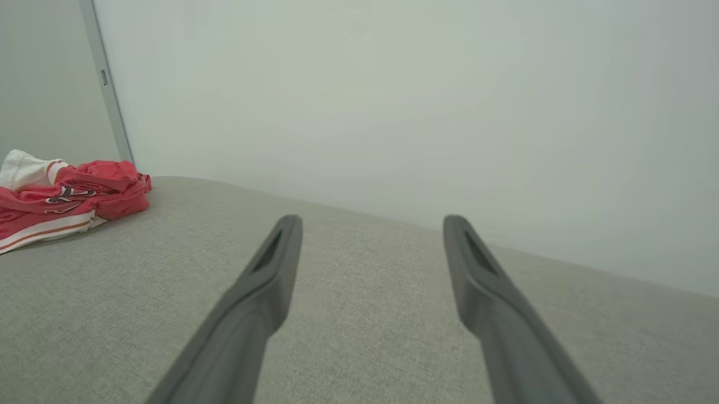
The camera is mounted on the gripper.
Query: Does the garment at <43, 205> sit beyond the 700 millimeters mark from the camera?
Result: no
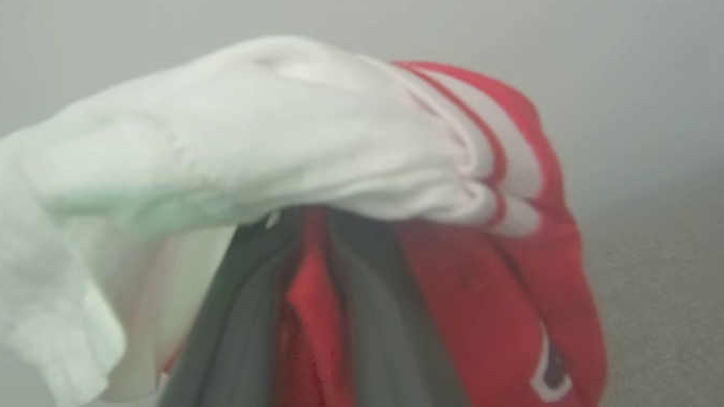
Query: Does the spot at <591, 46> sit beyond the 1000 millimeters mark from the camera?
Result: no
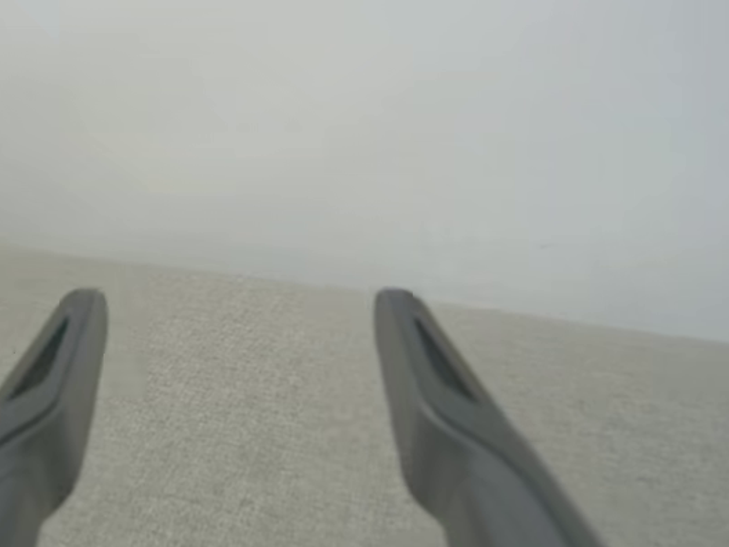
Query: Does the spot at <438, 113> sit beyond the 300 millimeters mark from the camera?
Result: yes
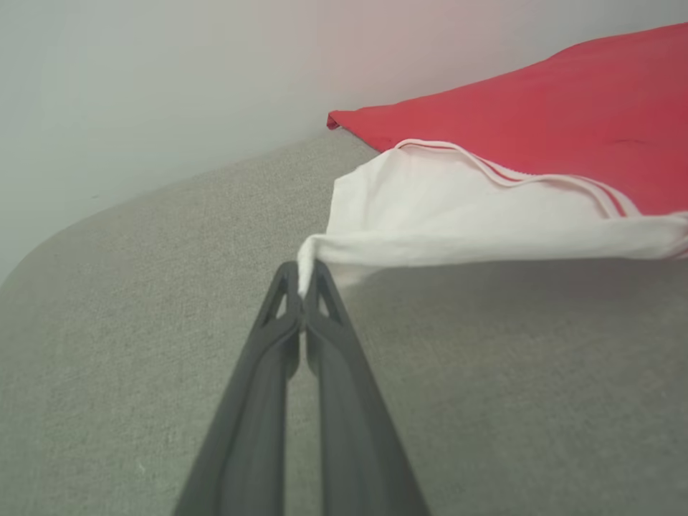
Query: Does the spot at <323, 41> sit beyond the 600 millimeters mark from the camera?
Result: no
